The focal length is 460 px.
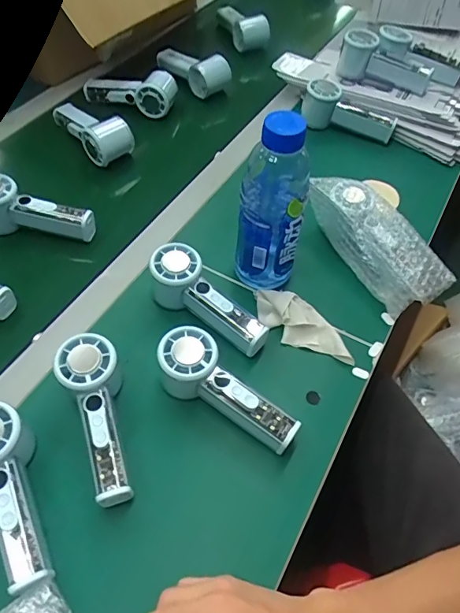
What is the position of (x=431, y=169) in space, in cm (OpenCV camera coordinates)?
(32.5, -22.1, 74.3)

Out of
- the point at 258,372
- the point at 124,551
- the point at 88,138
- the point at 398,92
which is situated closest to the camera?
the point at 124,551

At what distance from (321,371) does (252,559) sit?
0.646 ft

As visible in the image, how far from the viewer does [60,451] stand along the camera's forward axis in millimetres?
447

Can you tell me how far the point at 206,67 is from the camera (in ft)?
2.52

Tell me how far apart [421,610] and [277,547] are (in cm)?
13.3

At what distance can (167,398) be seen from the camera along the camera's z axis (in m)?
0.47

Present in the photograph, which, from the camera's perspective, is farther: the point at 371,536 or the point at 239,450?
the point at 371,536

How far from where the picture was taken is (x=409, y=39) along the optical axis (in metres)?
0.78

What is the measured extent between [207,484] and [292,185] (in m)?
0.32

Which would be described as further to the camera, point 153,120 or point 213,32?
point 213,32

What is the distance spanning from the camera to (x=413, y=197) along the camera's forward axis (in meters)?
0.82

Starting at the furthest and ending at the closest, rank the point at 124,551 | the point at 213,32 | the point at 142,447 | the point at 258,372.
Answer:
1. the point at 213,32
2. the point at 258,372
3. the point at 142,447
4. the point at 124,551

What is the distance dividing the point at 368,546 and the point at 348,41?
28.99 inches

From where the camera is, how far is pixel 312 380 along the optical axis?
0.49 meters

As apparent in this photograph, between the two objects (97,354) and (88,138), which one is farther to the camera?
(88,138)

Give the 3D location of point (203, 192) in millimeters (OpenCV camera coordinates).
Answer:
(-43, -185, 749)

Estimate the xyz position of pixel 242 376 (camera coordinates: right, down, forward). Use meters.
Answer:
(0.014, 0.076, 0.503)

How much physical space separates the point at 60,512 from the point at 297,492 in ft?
0.71

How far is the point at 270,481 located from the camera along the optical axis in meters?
0.44

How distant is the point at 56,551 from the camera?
390 millimetres

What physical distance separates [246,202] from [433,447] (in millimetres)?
389

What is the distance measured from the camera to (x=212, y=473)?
44.3cm
